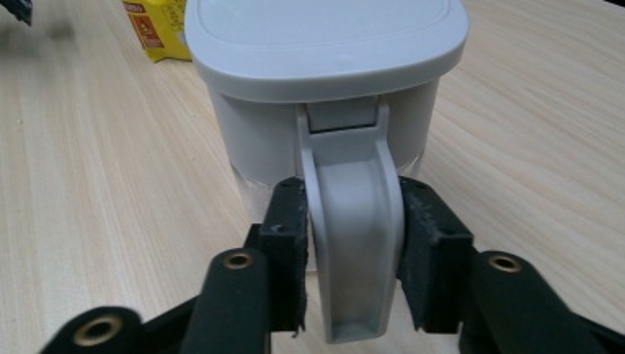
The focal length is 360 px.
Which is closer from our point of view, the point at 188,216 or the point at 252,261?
the point at 252,261

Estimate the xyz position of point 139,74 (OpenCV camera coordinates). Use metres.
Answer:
(-0.141, -0.084, 0.289)

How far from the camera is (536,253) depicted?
0.559ft

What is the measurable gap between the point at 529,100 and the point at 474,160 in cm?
7.8

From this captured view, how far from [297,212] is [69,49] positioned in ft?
1.145

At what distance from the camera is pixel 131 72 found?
0.290 metres

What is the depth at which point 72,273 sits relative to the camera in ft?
0.575

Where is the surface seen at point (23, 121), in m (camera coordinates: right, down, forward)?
(-0.211, -0.040, 0.257)

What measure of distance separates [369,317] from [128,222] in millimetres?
152

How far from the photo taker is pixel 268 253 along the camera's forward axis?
0.073 meters

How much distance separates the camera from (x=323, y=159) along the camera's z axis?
95 mm

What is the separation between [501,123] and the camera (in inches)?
9.12

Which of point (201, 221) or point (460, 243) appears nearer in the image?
point (460, 243)

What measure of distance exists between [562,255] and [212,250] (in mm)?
171

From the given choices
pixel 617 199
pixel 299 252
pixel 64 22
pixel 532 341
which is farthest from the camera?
pixel 64 22

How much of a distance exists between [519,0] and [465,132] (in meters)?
0.215

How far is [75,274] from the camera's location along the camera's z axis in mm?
174

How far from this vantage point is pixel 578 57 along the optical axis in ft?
0.907

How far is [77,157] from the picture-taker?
22.9cm

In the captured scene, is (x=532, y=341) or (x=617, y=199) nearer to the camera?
(x=532, y=341)

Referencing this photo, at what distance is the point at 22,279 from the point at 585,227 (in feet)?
0.931

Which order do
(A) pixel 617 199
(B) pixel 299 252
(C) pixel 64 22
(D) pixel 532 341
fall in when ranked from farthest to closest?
(C) pixel 64 22 > (A) pixel 617 199 > (B) pixel 299 252 > (D) pixel 532 341

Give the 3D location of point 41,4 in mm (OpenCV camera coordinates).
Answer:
(-301, -193, 392)
